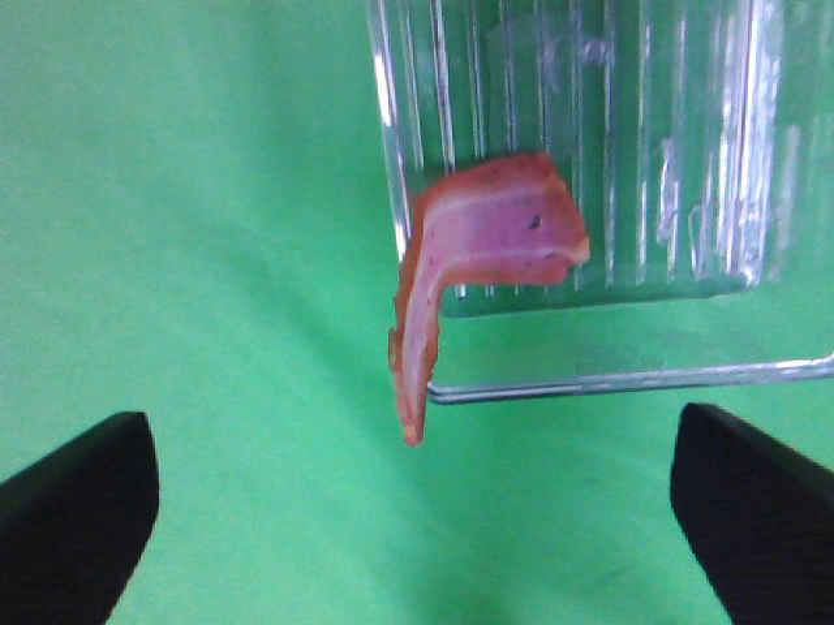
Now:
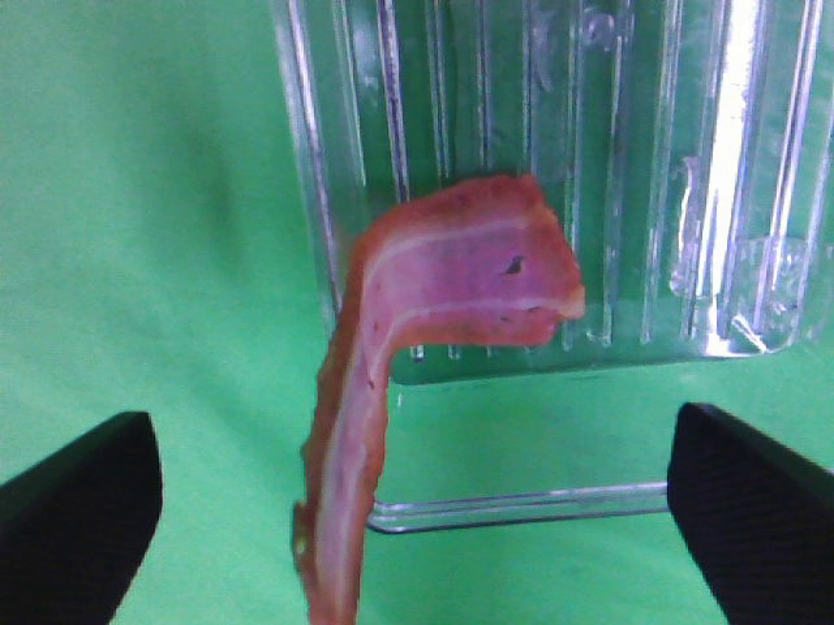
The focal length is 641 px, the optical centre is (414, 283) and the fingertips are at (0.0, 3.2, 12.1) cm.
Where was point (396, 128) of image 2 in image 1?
[446, 122]
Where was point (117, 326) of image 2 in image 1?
[237, 268]
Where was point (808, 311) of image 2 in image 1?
[768, 259]
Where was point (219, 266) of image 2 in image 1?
[313, 223]
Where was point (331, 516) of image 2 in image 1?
[407, 363]
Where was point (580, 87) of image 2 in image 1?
[580, 92]
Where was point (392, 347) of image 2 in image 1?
[443, 281]
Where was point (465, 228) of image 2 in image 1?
[497, 193]
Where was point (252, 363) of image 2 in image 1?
[335, 300]
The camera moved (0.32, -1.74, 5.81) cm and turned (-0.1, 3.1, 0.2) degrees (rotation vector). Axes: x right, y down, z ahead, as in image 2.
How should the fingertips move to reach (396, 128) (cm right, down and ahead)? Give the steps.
Same point in image 1: (446, 122)
Lens distortion: small
With the camera's turn undone = (446, 122) rotated by (0.1, -3.1, -0.2) degrees = (411, 121)
Shift in x = 411 - 396 = 15 px
Pixels from centre = 411 - 414 = -3 px
Depth = (focal length × move right - pixels from centre × move ahead) / shift = (641 × 0.32 - (-3) × 5.81) / 15 = (205.12 - (-17.43)) / 15 = 222.55 / 15 = 14.8 cm
Right of the camera = (x - centre x) × depth / focal length = (396 - 414) × 14.8 / 641 = -0.4 cm
Down from the camera = (y - centre y) × depth / focal length = (128 - 283) × 14.8 / 641 = -3.6 cm
From the fingertips = (right, down, depth) - fingertips = (-0.4, -3.6, 14.8) - (0.0, 3.2, 12.1) = (-0.4, -6.8, 2.7) cm
Between the fingers? no
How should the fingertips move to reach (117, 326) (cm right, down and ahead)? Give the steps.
Same point in image 1: (237, 268)
Lens distortion: small
With the camera's turn undone = (237, 268) rotated by (0.1, -3.1, -0.2) degrees = (199, 267)
Shift in x = 199 - 117 = 82 px
Pixels from centre = 199 - 414 = -215 px
Depth = (focal length × move right - pixels from centre × move ahead) / shift = (641 × 0.32 - (-215) × 5.81) / 82 = (205.12 - (-1249.15)) / 82 = 1454.27 / 82 = 17.7 cm
Right of the camera = (x - centre x) × depth / focal length = (117 - 414) × 17.7 / 641 = -8.2 cm
Down from the camera = (y - centre y) × depth / focal length = (326 - 283) × 17.7 / 641 = 1.2 cm
From the fingertips = (right, down, depth) - fingertips = (-8.2, 1.2, 17.7) - (0.0, 3.2, 12.1) = (-8.2, -2.0, 5.6) cm
Between the fingers? no
